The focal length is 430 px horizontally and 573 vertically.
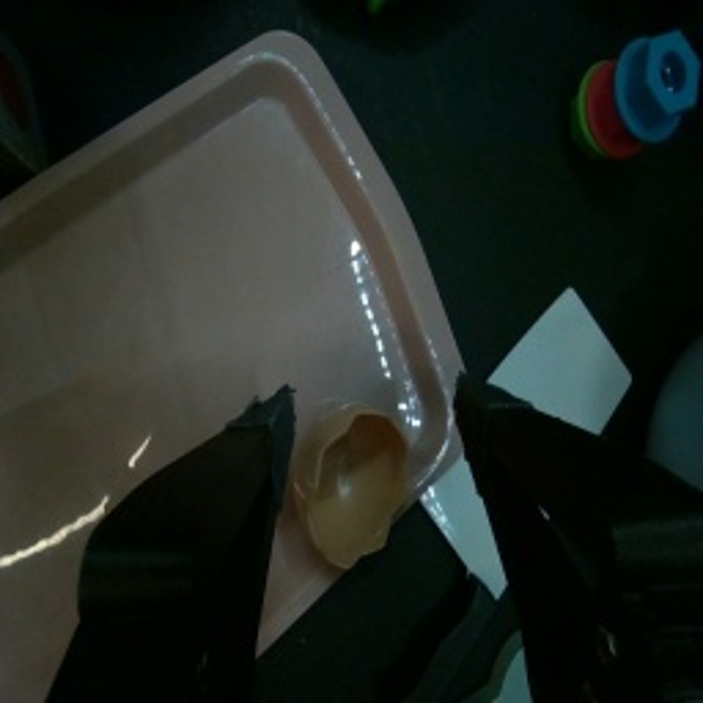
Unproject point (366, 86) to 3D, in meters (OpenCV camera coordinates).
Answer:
(0.005, -0.085, 0.184)

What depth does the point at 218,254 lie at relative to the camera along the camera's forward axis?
0.17 meters

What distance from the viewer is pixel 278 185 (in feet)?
0.57

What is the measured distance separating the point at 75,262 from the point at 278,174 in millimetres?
79

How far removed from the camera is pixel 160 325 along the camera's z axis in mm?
161

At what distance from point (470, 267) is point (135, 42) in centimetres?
15.2

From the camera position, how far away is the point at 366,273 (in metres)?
0.18

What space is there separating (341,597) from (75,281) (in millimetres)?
136

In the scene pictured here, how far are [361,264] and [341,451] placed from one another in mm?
57

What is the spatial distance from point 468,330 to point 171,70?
14.4cm

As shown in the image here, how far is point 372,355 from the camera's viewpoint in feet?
0.58

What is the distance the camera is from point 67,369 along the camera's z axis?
0.15 meters

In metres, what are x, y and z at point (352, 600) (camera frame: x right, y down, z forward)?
(0.000, 0.077, 0.176)

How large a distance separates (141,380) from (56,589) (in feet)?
0.20

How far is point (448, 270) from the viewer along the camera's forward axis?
0.19 metres

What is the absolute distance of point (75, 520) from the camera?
0.15 meters

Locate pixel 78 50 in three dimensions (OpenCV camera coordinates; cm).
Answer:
(-10.5, -8.5, 16.2)

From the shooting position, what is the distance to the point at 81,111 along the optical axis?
161 mm
